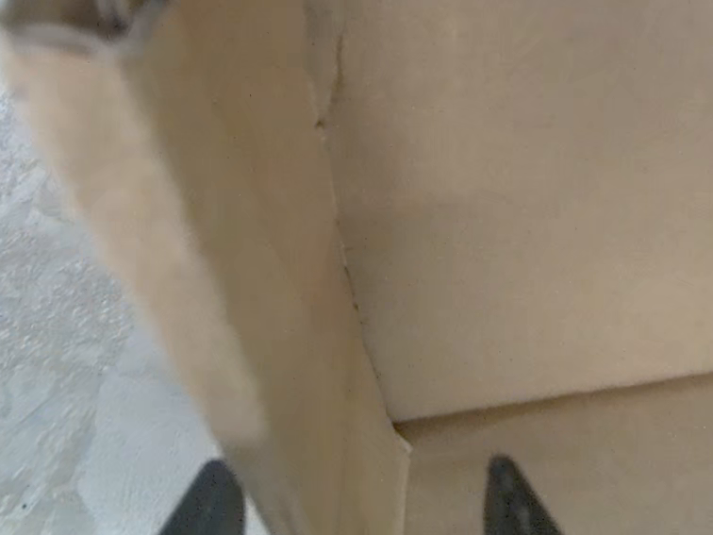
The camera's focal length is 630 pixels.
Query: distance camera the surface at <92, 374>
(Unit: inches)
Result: The surface at <92, 374> sits about 7.9 inches away.
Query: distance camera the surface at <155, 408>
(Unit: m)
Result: Estimated at 0.198 metres.
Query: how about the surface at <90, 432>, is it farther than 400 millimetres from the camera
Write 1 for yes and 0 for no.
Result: 0
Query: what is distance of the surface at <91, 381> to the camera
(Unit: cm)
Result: About 20.1 centimetres from the camera.
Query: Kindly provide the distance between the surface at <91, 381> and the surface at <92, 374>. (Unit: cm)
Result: The distance is about 0.2 centimetres.
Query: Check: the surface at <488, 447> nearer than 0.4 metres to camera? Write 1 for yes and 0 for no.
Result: 1
